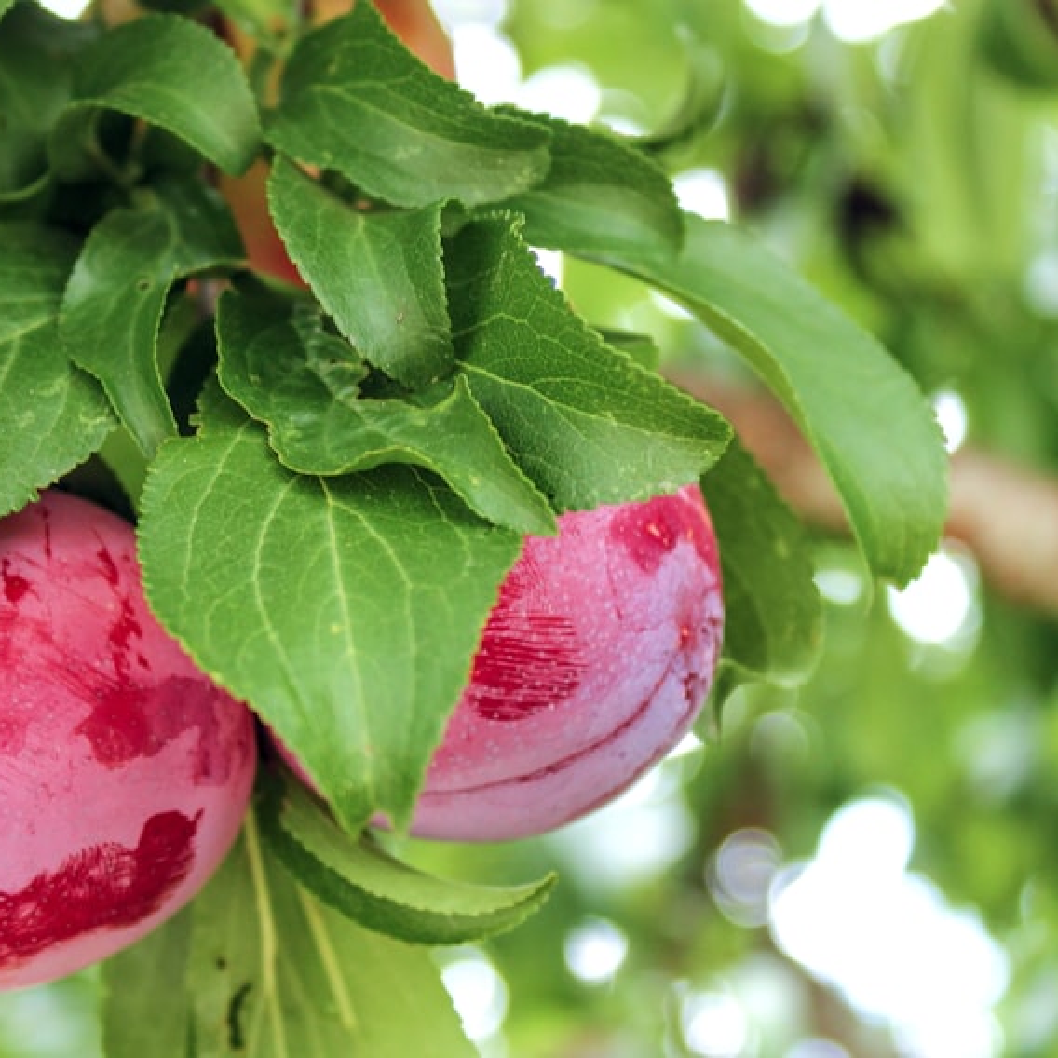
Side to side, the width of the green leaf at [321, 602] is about 37 mm.
